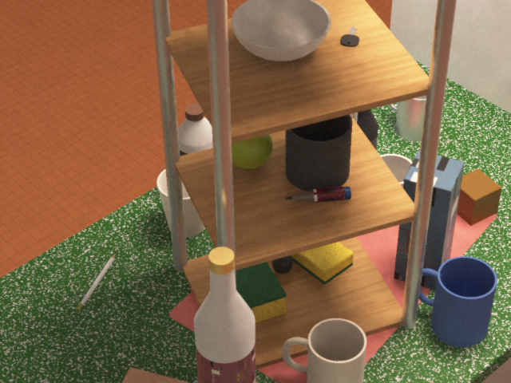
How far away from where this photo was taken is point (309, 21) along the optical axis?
142.8 centimetres

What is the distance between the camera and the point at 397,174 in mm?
1820

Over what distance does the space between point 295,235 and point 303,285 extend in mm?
236

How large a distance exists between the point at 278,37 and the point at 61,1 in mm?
2342

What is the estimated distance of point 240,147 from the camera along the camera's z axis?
4.998 ft

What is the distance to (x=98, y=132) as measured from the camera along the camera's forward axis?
3.13 metres

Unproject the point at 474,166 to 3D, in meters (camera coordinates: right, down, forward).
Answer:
(0.369, -0.042, 1.896)

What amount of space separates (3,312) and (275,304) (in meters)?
0.40

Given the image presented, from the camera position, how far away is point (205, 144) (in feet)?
5.81

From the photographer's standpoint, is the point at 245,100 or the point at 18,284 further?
the point at 18,284

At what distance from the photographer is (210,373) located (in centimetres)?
141.6

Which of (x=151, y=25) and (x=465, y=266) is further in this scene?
(x=151, y=25)

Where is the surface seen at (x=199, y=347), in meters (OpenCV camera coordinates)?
(-0.070, 0.194, 1.402)

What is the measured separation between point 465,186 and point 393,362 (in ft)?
1.12

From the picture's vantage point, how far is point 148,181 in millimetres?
2980

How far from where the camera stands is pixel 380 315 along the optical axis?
5.374 ft

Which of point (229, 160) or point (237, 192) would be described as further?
point (237, 192)
